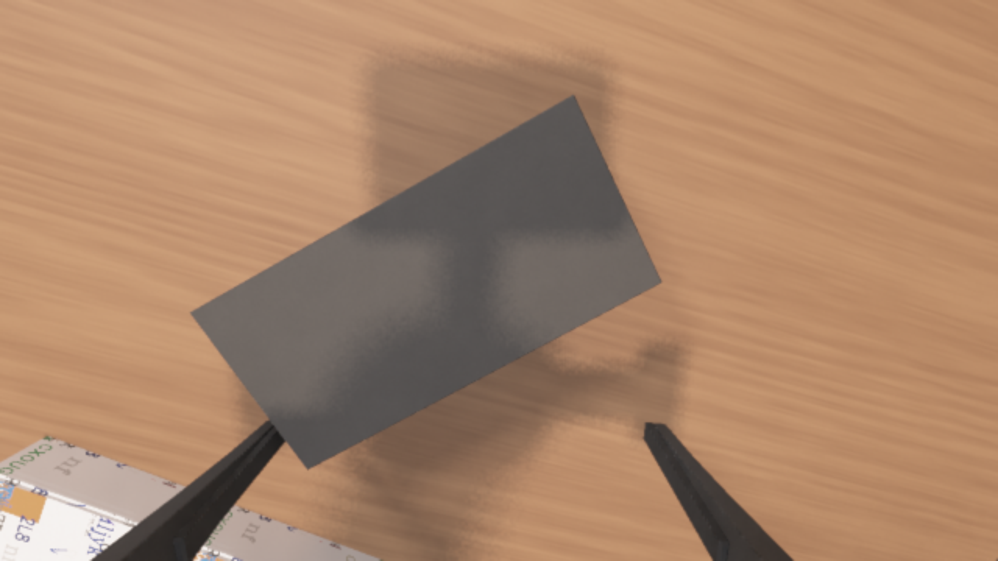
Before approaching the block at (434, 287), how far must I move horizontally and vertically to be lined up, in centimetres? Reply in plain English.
0.7 centimeters left and 4.4 centimeters up in the gripper's own frame.
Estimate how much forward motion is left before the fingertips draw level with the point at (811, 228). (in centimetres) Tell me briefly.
Still 2.1 centimeters.
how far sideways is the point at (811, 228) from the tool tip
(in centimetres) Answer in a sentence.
It's 10.6 centimeters right.
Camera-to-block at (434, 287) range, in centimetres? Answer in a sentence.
The depth is 10.4 centimeters.
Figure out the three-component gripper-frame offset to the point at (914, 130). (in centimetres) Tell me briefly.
13.3 centimeters right, 8.5 centimeters up and 2.3 centimeters forward.
